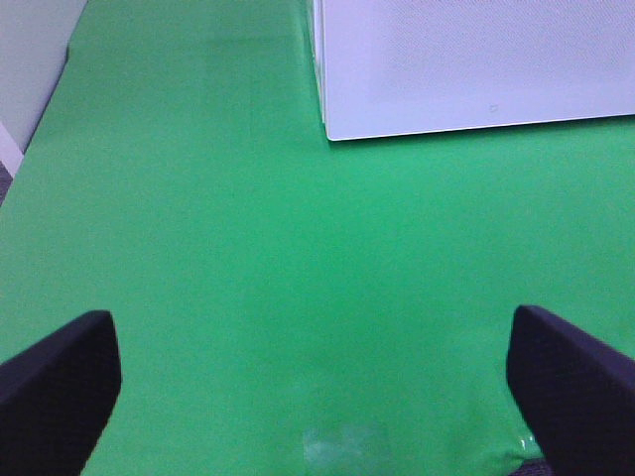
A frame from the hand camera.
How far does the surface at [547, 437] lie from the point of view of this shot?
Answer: 10.6 centimetres.
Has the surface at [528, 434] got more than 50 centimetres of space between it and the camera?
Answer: No.
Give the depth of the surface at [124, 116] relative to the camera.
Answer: 62.3 centimetres.
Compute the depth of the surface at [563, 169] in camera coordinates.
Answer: 52.3 centimetres.
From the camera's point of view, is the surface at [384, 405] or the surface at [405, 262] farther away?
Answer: The surface at [405, 262].
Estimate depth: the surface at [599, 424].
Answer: 8.8 centimetres.
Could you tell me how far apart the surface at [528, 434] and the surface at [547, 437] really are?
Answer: 28.0 centimetres.
